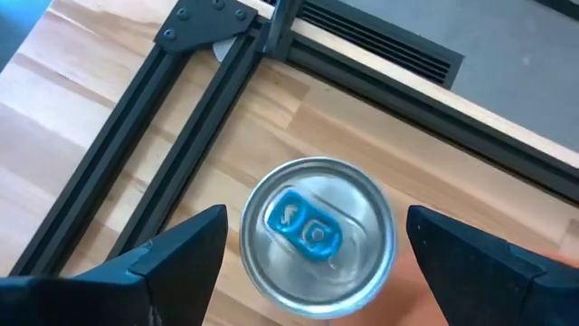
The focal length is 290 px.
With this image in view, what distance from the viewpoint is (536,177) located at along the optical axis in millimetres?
225

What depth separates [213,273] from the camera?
0.09 meters

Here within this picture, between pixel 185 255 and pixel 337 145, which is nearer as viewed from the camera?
pixel 185 255

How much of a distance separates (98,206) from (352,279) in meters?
0.21

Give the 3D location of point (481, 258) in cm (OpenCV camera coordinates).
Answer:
(4.6, 2.2, 7.0)

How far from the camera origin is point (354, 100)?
0.789 ft

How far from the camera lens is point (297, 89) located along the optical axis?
0.24 m

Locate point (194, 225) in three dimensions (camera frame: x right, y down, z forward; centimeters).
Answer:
(-2.8, 1.7, 8.5)

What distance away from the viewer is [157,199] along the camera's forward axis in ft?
0.71

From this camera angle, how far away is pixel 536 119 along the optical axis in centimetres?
109.5

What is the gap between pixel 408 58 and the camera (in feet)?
1.87

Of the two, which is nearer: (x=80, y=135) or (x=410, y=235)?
(x=410, y=235)

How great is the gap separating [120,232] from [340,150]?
0.18 metres

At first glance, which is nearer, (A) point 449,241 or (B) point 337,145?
(A) point 449,241

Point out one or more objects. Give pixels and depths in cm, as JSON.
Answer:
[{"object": "silver-topped can", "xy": [317, 237], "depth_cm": 9.8}]

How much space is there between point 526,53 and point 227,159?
1396 millimetres

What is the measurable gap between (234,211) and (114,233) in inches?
3.72

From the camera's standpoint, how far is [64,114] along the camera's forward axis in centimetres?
24.0
